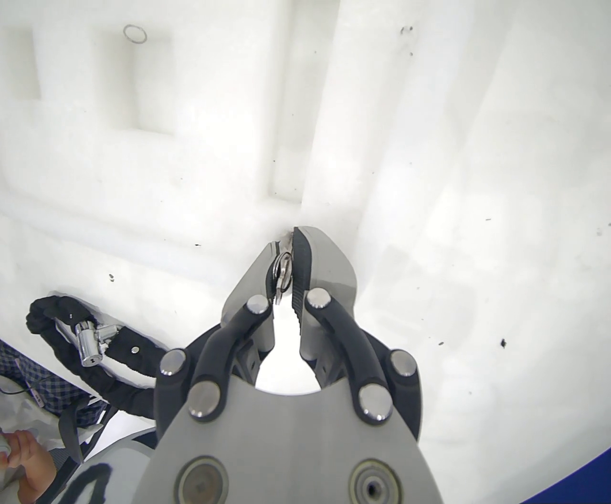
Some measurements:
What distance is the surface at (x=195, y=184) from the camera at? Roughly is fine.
Close to 13 centimeters.

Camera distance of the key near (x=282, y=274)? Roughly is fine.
That's 11 centimeters.

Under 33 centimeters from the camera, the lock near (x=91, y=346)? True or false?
True.

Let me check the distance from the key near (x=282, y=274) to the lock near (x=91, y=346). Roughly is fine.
I'd say 25 centimeters.

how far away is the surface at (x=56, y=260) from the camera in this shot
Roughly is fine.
Maybe 23 centimeters.

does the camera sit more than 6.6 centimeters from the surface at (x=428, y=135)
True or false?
True.

